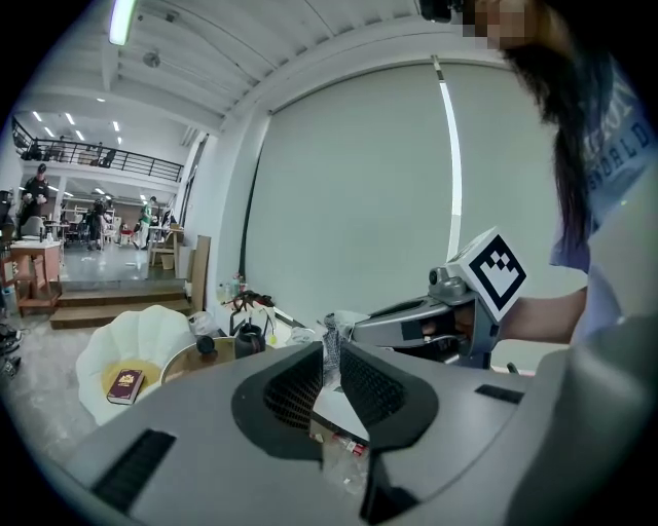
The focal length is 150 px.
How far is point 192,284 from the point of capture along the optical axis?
5.801ft

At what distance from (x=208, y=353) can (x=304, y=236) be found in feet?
2.904

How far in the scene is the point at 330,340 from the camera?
2.321ft

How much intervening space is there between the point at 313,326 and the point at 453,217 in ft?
3.326

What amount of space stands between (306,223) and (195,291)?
1.874m

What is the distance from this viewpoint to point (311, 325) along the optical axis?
1.011m

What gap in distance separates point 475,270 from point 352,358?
131 millimetres

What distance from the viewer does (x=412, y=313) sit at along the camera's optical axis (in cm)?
14.3

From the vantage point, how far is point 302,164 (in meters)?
1.061

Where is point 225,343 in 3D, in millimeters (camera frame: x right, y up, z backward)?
(-608, -459, -741)

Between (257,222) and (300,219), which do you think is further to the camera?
(257,222)

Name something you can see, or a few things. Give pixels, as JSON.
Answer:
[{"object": "clear crinkled packet", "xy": [330, 345]}]

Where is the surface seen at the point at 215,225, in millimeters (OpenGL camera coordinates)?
(-1207, 409, -1384)

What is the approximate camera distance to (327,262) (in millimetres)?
936

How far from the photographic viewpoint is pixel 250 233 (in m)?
1.454

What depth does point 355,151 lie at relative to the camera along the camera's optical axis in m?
0.826

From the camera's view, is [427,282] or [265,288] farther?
[265,288]

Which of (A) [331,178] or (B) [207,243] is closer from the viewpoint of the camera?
(A) [331,178]
